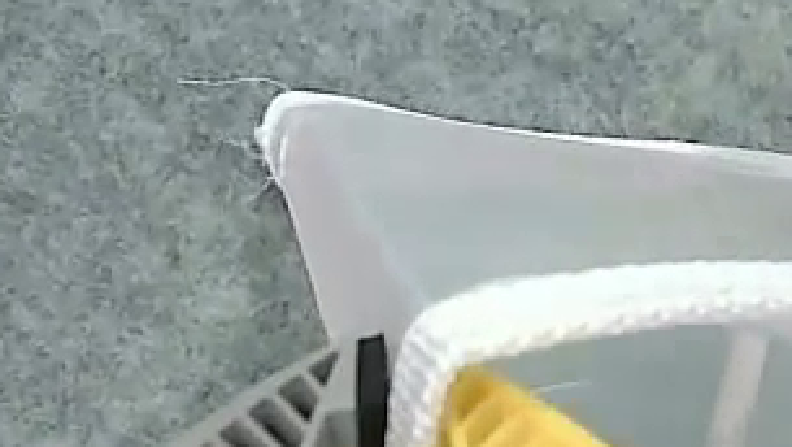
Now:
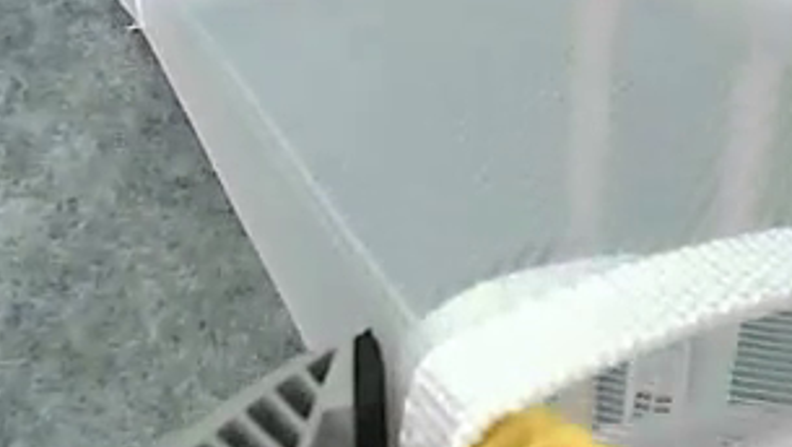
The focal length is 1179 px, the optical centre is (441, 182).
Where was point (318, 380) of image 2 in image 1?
on the gripper
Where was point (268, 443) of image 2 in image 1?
on the gripper
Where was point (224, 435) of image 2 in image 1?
on the gripper
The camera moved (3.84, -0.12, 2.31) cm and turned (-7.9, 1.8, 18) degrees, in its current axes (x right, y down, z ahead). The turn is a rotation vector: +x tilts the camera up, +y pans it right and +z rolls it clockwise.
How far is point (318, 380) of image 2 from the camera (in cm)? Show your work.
Same point in image 1: it moves with the camera, so can't triangulate
Depth by eye ~ 13.3 cm
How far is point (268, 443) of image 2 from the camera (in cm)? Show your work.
Same point in image 1: it moves with the camera, so can't triangulate
Depth by eye ~ 11.6 cm
